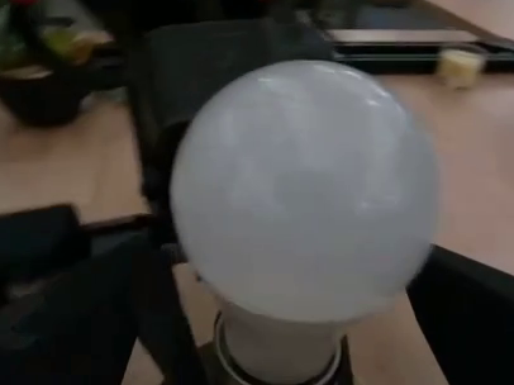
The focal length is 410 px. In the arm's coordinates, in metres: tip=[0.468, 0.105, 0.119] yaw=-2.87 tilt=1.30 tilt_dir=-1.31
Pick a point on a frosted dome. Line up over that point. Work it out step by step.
Frosted dome: pixel (303, 188)
Where the gripper would land: below the image
Offset right in the image: about 0.001 m
Offset up in the image: about -0.019 m (measured parallel to the ground, though from here the point appears above the landing spot)
Image right, in the arm's axes = (cos(yaw), sin(yaw)) = (cos(-2.87), sin(-2.87)) = (-0.963, -0.268)
Image up, in the arm's axes = (-sin(yaw), cos(yaw)) = (0.268, -0.963)
Move = offset right * image right + offset up * image up = 0.001 * (-0.963, -0.268) + (-0.019) * (0.268, -0.963) = (-0.006, 0.018) m
Target = tip + move = (0.468, 0.105) + (-0.006, 0.018) = (0.462, 0.123) m
Distance to move = sqrt((-0.006)^2 + 0.018^2) = 0.019 m
Lined up before moving (within 0.02 m)? 0.019 < 0.02, so yes
